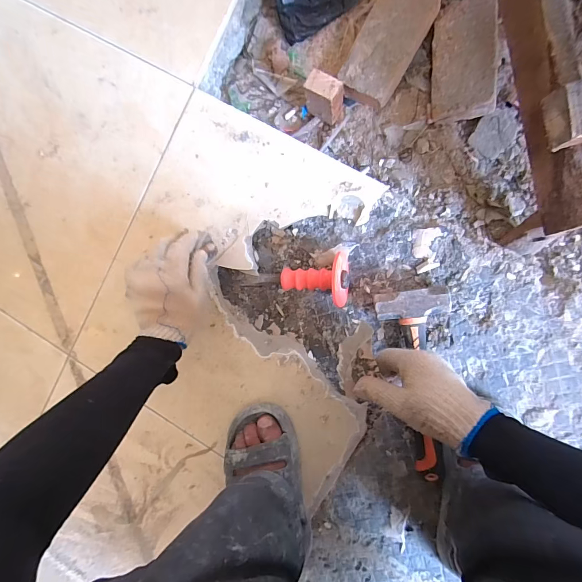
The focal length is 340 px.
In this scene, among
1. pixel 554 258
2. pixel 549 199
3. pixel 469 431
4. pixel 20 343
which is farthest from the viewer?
pixel 20 343

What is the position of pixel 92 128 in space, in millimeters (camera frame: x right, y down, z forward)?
(-335, -272, 592)

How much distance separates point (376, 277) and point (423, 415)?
0.225 m

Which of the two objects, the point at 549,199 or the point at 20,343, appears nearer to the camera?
the point at 549,199

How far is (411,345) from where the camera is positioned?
48.1cm

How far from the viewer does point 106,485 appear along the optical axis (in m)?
0.588

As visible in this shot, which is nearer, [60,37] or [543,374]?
[543,374]

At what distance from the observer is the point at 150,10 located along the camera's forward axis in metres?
0.575

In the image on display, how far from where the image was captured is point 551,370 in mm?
476

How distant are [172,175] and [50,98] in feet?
0.868

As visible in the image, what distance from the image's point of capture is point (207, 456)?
0.561 meters

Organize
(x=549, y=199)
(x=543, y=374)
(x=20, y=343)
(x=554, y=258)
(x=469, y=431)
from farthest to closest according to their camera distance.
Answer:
1. (x=20, y=343)
2. (x=554, y=258)
3. (x=543, y=374)
4. (x=549, y=199)
5. (x=469, y=431)

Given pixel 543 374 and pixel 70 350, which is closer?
pixel 543 374

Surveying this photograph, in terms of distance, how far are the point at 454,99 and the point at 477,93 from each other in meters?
0.031

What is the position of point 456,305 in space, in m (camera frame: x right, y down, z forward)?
(0.245, 0.023, 0.500)

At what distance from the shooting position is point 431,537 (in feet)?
1.665

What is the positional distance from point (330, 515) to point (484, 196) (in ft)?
1.915

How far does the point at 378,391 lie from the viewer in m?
0.386

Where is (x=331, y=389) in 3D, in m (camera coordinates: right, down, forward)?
(0.063, 0.155, 0.524)

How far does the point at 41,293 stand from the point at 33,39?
1.431ft

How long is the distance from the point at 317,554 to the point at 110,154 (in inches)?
29.31

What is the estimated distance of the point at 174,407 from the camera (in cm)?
56.8

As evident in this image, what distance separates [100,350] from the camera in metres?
0.591
